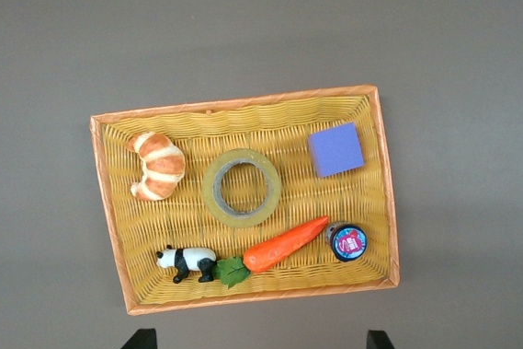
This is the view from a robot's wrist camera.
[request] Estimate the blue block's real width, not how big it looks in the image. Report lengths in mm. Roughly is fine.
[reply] 65 millimeters.
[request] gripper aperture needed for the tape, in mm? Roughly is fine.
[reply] 109 millimeters.
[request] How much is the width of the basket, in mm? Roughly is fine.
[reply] 277 millimeters.
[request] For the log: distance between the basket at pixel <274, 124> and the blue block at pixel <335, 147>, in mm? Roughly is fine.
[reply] 106 millimeters.
